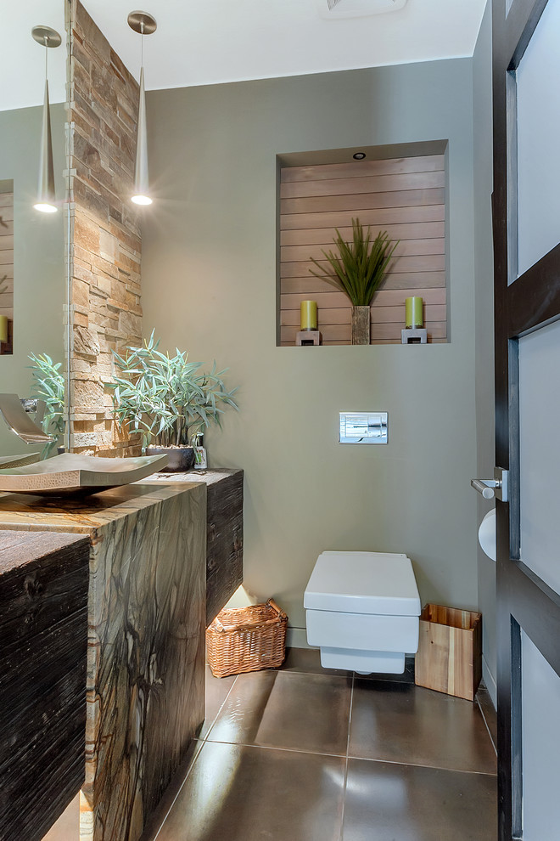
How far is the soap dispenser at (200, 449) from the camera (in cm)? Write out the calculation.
Opposite edges: (200, 432), (201, 469)
Physical span ≈ 16.4 cm
Span in the image = √((201 - 200)² + (469 - 432)²) = 37 px
Focal length ≈ 530 px
Depth = focal length · physical span / span in the image = 530 · 16.4 / 37 = 234.9 cm
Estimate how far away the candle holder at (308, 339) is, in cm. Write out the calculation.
Opposite edges: (295, 338), (322, 338)
Physical span ≈ 11.9 cm
Span in the image = 322 - 295 = 27 px
Depth = focal length · physical span / span in the image = 530 · 11.9 / 27 = 233.6 cm
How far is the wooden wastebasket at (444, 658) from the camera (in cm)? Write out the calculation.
Opposite edges: (448, 606), (448, 695)
Physical span ≈ 32.9 cm
Span in the image = 695 - 606 = 89 px
Depth = focal length · physical span / span in the image = 530 · 32.9 / 89 = 195.9 cm
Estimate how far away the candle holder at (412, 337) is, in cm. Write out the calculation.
Opposite edges: (401, 336), (427, 336)
Physical span ≈ 11.3 cm
Span in the image = 427 - 401 = 26 px
Depth = focal length · physical span / span in the image = 530 · 11.3 / 26 = 230.3 cm
